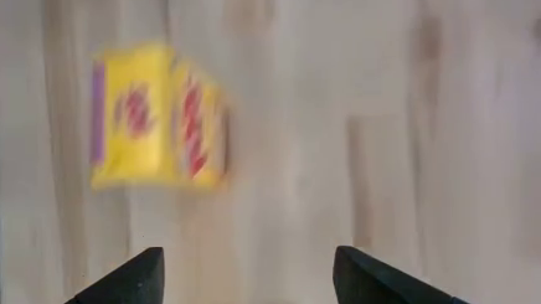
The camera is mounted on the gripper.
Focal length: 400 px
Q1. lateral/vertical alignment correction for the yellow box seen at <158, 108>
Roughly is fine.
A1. left by 4 cm, then up by 3 cm

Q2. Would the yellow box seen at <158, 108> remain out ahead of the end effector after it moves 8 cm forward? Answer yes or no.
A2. yes

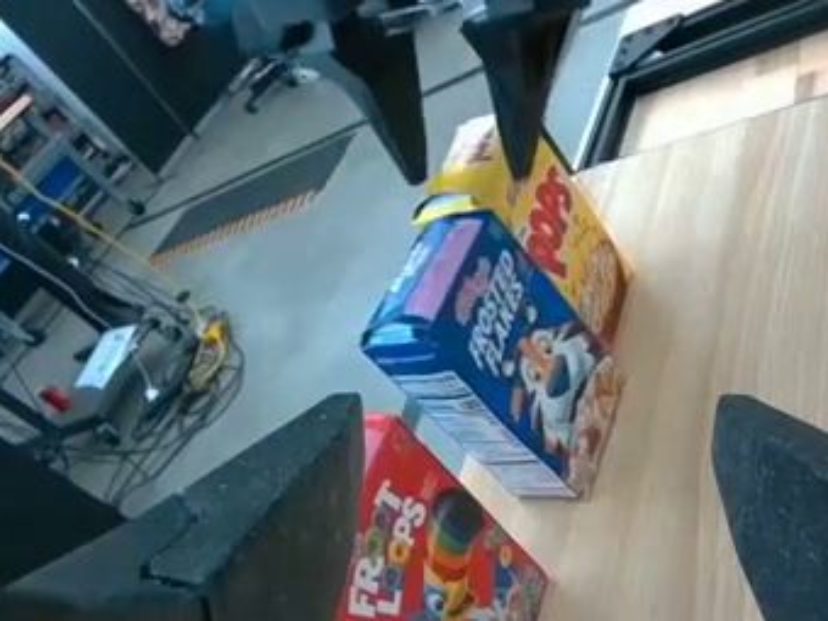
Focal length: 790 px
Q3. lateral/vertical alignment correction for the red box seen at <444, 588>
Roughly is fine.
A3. left by 2 cm, then down by 14 cm

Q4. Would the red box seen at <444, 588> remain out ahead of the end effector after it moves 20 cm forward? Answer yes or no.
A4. no

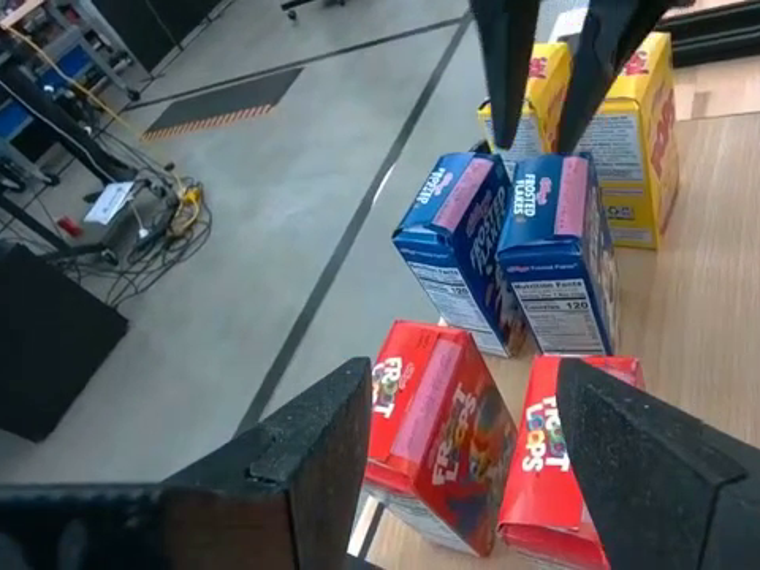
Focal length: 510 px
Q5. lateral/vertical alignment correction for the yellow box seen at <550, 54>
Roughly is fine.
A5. right by 7 cm, then up by 9 cm

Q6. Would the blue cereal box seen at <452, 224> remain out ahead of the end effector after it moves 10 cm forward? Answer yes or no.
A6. yes

